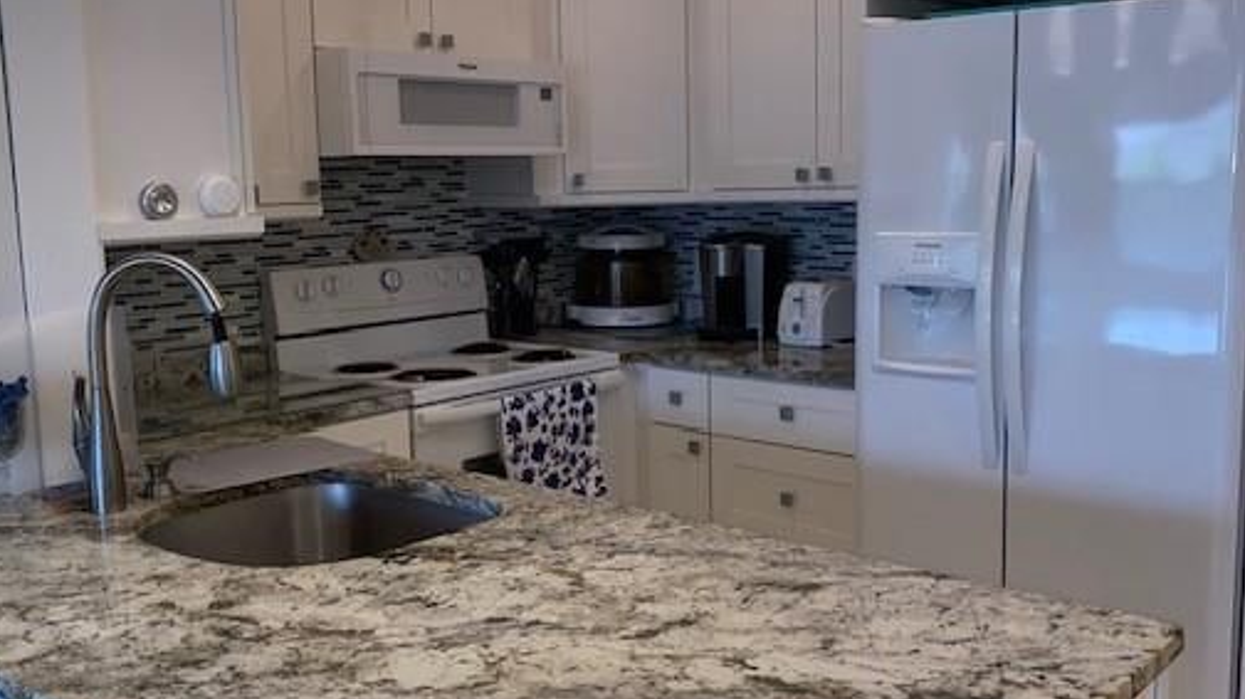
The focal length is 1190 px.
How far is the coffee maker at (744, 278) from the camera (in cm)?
367.8
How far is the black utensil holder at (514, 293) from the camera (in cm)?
382.6
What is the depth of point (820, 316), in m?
3.465
